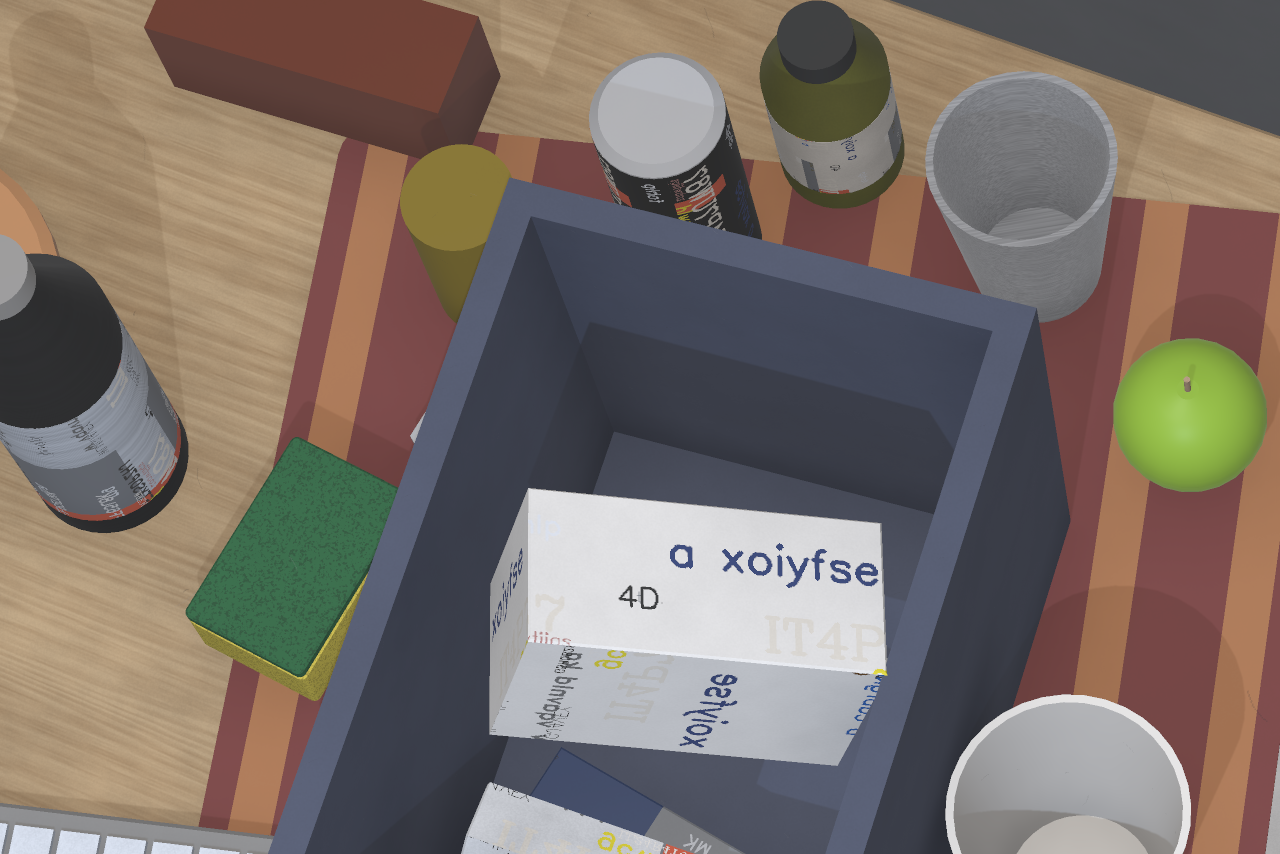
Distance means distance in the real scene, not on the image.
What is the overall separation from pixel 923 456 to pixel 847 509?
0.244 ft

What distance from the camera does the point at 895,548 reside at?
6.501 ft

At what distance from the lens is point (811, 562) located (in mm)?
1749

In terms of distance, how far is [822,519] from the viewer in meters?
1.759

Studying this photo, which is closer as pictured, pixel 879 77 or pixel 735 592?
pixel 735 592

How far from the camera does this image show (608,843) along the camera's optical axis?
181.4 cm

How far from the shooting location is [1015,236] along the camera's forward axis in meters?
2.022

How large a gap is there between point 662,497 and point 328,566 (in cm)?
13.7

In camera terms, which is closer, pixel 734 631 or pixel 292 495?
pixel 734 631

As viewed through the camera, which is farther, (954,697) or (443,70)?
(443,70)

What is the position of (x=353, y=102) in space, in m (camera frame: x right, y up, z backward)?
(-0.117, 0.132, -2.041)

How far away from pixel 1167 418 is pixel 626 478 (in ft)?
0.733

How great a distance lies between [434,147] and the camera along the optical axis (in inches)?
80.94

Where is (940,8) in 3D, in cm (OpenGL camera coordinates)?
(16.9, 23.6, -281.8)

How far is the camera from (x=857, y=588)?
1748 millimetres

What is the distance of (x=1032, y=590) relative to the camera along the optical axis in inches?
75.93

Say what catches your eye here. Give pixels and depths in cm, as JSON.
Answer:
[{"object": "sponge", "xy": [295, 569], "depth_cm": 197.6}, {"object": "bottle", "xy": [832, 107], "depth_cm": 196.4}]

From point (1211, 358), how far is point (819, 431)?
155mm
